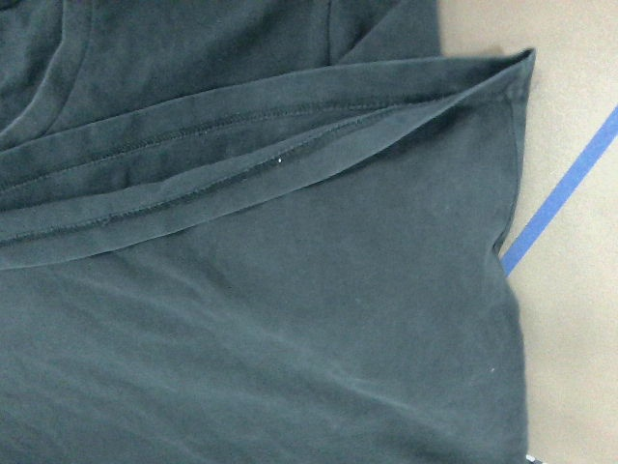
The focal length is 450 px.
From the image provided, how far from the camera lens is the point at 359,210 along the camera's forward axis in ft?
0.856

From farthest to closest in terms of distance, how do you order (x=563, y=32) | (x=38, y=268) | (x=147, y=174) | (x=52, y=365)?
(x=52, y=365) → (x=38, y=268) → (x=147, y=174) → (x=563, y=32)

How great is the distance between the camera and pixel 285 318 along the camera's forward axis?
0.926ft

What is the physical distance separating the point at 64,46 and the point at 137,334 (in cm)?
17.9

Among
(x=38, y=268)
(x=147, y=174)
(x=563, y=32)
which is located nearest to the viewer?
(x=563, y=32)

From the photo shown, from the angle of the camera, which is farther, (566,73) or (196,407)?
(196,407)

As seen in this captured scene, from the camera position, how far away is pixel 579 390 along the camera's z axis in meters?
0.292

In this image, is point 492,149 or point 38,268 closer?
point 492,149

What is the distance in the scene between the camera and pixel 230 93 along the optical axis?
247mm

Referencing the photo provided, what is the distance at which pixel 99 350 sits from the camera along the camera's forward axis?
0.301m

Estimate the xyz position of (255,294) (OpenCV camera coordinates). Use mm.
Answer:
(-34, 40, 278)

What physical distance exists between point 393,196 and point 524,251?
0.086 meters

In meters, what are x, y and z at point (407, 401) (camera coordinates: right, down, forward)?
(0.065, 0.114, 0.297)

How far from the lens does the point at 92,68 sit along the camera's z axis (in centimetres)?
24.8

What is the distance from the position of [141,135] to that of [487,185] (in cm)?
19.9

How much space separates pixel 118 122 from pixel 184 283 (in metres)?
0.102

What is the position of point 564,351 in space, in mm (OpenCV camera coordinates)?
(162, 77, 284)

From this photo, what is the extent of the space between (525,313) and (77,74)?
0.300 meters

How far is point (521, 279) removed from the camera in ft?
0.888

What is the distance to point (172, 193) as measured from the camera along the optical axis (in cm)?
26.4

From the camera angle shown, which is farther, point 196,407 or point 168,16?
point 196,407

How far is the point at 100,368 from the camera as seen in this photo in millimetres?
307

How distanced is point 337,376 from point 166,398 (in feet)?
0.402
